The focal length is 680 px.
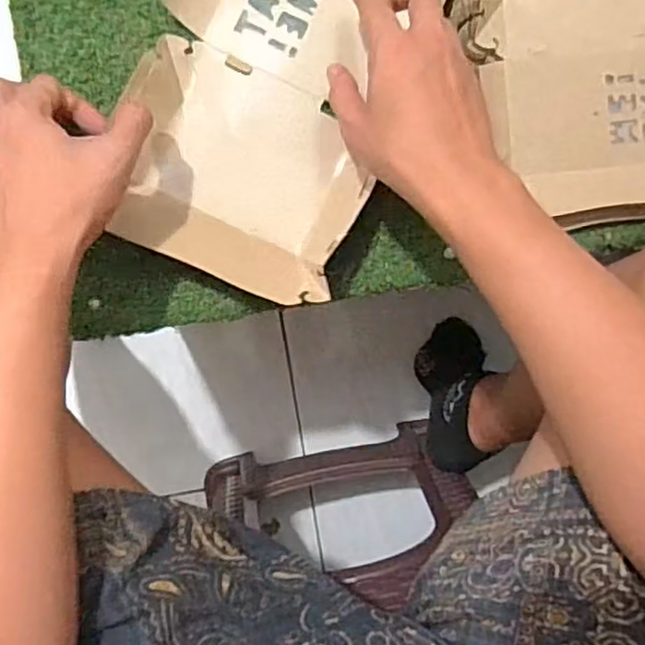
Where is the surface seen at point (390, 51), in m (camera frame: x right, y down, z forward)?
(0.042, -0.165, 0.409)

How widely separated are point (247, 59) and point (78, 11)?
13.1 centimetres

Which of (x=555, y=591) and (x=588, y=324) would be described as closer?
(x=588, y=324)

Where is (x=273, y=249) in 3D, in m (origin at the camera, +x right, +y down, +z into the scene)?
(-0.036, -0.055, 0.506)

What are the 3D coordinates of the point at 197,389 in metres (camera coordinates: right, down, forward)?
(-0.175, 0.093, 0.953)

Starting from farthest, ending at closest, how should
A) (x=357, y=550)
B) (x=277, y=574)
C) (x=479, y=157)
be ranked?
(x=357, y=550) → (x=277, y=574) → (x=479, y=157)

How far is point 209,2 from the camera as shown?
51.6cm

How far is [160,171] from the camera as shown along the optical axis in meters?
0.506

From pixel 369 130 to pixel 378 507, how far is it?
66.9 cm

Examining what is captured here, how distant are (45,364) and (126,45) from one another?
26.8 cm

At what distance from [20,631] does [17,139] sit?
27.1cm

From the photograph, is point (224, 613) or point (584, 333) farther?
point (224, 613)

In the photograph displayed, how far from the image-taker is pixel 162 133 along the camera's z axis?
50.2 centimetres

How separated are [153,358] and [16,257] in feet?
1.795

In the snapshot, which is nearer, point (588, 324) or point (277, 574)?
point (588, 324)

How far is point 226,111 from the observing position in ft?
1.737

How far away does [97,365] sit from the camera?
0.970 meters

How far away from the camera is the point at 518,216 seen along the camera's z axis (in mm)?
385

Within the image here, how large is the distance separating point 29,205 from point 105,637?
251 mm

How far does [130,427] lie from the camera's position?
987mm

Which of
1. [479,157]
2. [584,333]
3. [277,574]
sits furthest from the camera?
[277,574]

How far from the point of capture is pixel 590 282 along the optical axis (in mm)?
364

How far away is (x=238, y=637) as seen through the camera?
1.415ft
